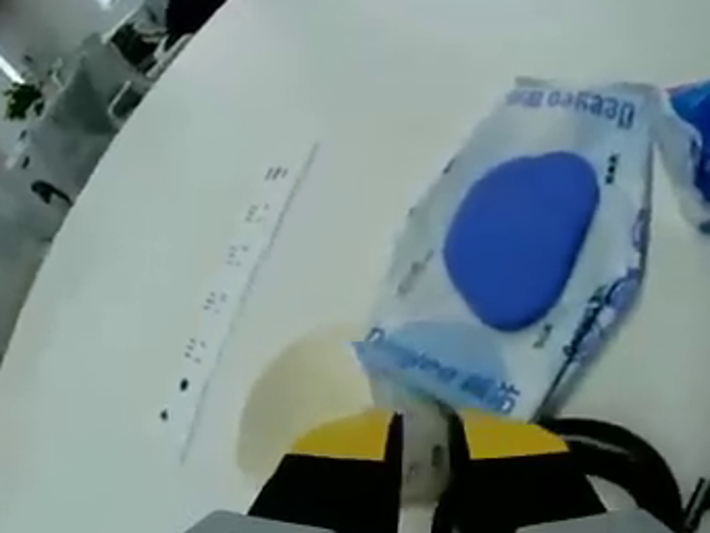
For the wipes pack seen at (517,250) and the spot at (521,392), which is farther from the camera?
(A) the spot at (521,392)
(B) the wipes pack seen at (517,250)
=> B
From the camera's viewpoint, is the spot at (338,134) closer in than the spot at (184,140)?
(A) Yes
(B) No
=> A
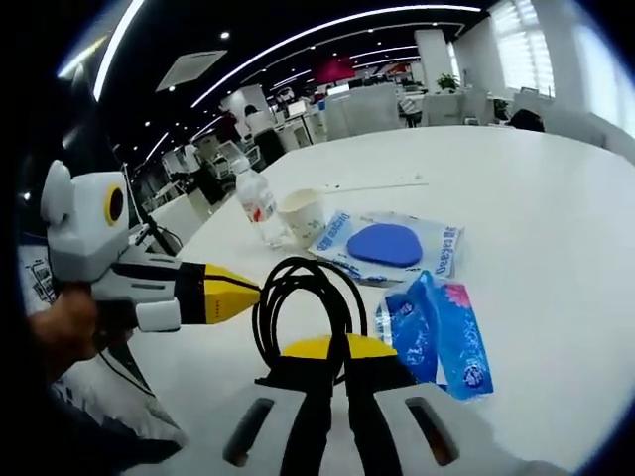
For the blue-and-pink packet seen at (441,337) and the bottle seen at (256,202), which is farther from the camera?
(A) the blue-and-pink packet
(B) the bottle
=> B
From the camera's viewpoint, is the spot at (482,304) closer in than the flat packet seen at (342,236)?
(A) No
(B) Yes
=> B
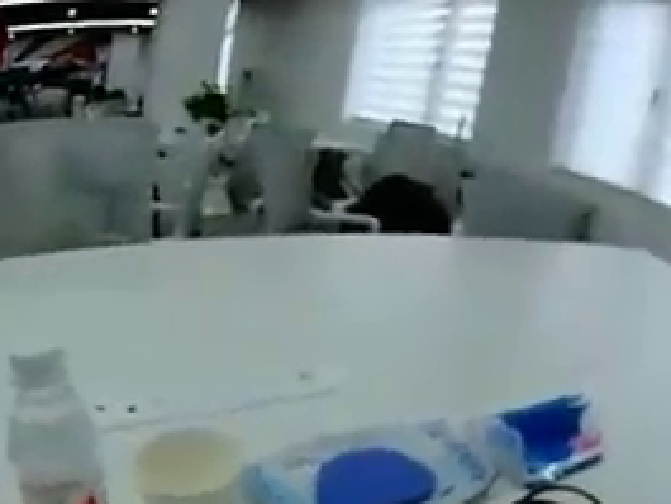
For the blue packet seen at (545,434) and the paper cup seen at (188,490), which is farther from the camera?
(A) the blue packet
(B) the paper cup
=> A
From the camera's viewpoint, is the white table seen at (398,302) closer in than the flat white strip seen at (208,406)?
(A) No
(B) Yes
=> A
